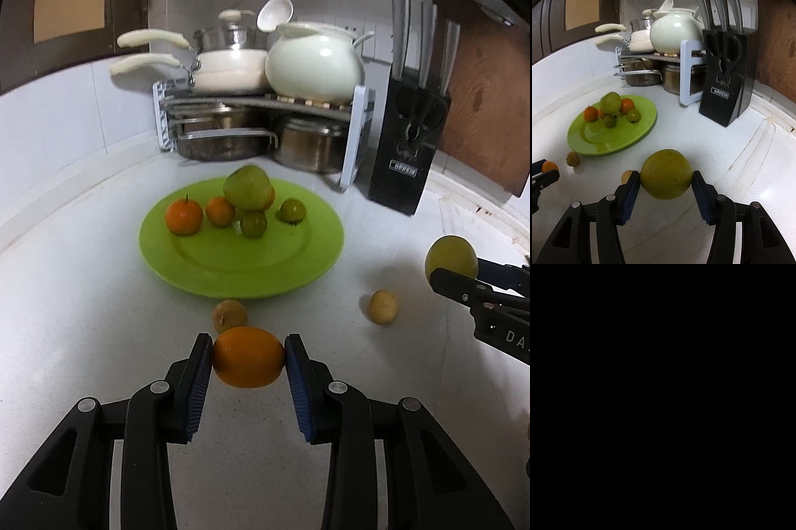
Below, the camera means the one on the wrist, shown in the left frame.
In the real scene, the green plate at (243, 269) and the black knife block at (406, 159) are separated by 28.4 centimeters, point to point.
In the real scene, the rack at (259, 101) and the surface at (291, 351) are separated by 36.4 centimeters, point to point.
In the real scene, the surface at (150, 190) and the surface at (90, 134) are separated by 18.9 centimeters, point to point.
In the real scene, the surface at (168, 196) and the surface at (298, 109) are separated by 21.9 centimeters, point to point.
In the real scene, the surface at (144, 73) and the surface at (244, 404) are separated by 58.1 centimeters, point to point.
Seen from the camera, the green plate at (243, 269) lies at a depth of 23.0 centimeters.
